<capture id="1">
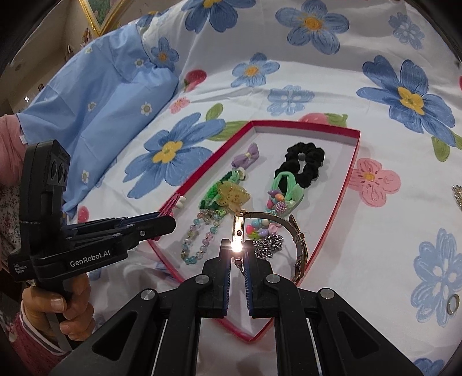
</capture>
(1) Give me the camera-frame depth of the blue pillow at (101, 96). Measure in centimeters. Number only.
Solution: 50.5
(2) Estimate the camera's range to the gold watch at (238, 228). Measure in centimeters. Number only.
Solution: 13.0
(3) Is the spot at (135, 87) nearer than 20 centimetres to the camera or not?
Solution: no
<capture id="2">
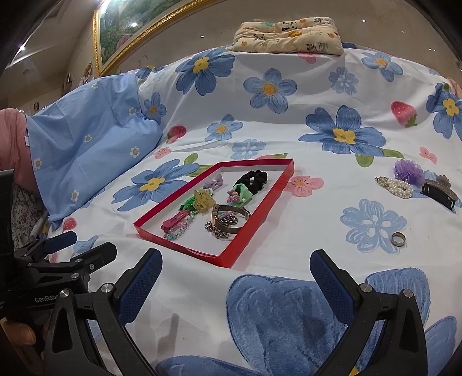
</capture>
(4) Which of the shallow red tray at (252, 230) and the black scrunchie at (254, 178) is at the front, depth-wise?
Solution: shallow red tray
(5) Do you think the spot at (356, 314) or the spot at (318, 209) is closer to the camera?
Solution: spot at (356, 314)
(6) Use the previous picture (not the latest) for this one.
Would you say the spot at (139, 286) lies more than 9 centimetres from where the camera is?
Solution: yes
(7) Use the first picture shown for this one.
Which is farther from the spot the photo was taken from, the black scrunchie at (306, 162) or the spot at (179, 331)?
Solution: black scrunchie at (306, 162)
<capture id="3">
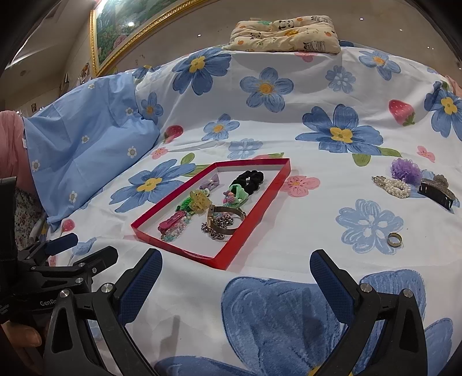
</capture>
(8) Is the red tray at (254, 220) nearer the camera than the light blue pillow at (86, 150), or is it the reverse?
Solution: red tray
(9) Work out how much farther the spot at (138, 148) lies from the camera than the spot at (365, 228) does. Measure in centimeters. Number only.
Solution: 48.1
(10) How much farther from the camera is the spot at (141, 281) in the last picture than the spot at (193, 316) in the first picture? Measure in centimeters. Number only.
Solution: 2.1
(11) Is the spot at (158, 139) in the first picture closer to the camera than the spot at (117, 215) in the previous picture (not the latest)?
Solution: no
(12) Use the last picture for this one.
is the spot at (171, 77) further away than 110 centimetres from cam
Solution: no
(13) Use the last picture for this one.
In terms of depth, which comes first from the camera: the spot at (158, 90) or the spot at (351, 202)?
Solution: spot at (351, 202)
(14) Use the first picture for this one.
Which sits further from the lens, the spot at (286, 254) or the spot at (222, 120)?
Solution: spot at (222, 120)
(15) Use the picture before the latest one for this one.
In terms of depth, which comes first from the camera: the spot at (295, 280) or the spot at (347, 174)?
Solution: spot at (295, 280)
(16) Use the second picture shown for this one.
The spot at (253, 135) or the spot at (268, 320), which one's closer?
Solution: spot at (268, 320)
